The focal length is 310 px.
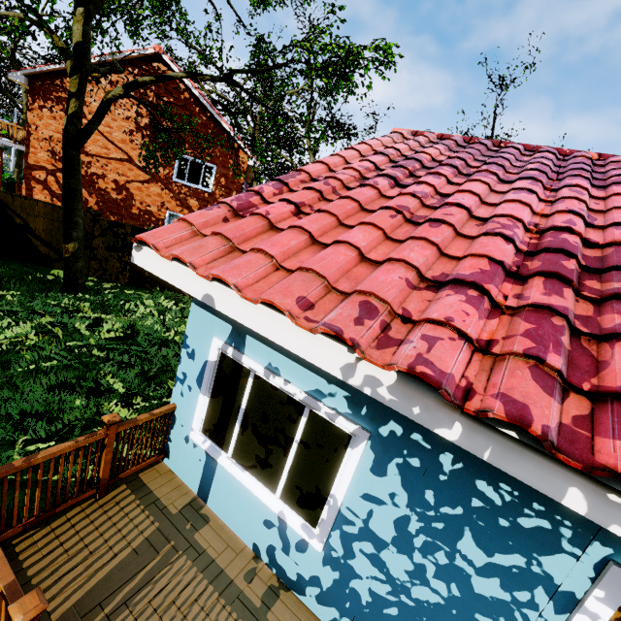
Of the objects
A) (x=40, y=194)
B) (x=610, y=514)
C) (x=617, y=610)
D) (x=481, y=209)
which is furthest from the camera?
(x=40, y=194)

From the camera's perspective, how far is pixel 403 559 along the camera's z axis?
2617mm

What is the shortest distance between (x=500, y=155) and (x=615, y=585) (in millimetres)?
5257

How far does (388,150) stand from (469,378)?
464cm

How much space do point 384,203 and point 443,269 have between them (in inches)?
58.7

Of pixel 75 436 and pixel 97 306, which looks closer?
pixel 75 436

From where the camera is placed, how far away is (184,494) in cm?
393

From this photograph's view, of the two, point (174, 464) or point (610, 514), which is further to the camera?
point (174, 464)

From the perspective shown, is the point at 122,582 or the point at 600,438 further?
the point at 122,582

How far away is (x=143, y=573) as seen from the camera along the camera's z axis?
9.91 feet

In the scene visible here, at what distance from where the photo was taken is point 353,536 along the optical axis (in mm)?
2844

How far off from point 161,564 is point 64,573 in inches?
32.2

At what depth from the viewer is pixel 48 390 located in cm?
631

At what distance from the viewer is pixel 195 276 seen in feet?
9.07

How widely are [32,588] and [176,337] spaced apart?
22.9 feet

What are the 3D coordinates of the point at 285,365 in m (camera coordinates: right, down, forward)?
(-0.25, 0.55, 3.10)

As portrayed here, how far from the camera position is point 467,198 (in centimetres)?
367

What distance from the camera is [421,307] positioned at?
231cm

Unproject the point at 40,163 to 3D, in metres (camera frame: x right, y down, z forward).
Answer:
(-13.13, -7.14, 15.09)

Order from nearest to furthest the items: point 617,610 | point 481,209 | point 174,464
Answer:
point 617,610, point 481,209, point 174,464

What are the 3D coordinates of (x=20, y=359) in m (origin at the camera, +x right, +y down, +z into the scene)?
(-5.87, 0.99, 6.29)

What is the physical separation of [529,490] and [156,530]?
3655 mm

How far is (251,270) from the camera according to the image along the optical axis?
2.59m
